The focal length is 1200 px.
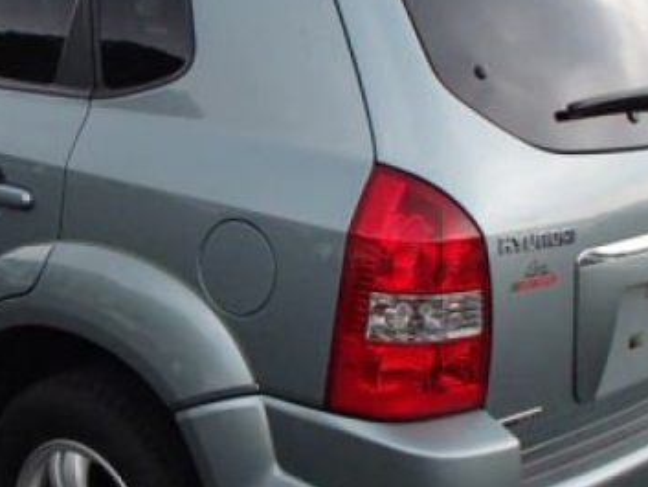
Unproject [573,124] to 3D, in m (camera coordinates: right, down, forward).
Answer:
(0.47, -0.23, 2.38)

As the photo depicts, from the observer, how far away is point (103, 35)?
2510mm

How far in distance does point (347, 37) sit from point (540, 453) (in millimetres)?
860

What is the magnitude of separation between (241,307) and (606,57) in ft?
3.17

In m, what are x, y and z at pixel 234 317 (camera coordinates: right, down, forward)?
(-0.16, 0.13, 2.18)

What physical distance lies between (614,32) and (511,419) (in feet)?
2.98

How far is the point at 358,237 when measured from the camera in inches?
81.4

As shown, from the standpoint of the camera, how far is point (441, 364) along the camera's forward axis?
6.98 feet

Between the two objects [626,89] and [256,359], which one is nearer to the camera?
[256,359]

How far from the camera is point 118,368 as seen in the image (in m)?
2.40

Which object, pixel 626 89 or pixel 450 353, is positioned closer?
pixel 450 353

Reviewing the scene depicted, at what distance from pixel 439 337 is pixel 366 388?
16cm

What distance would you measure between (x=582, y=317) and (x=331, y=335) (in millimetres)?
518

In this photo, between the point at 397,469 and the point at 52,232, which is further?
the point at 52,232

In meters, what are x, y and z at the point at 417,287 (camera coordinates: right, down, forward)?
(0.16, 0.08, 2.08)

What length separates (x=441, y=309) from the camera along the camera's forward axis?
2.11 m

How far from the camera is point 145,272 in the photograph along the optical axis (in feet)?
7.48

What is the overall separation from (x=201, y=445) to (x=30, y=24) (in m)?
1.08

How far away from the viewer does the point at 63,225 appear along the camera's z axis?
7.96 feet

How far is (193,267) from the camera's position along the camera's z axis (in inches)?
87.5

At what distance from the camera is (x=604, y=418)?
97.4 inches
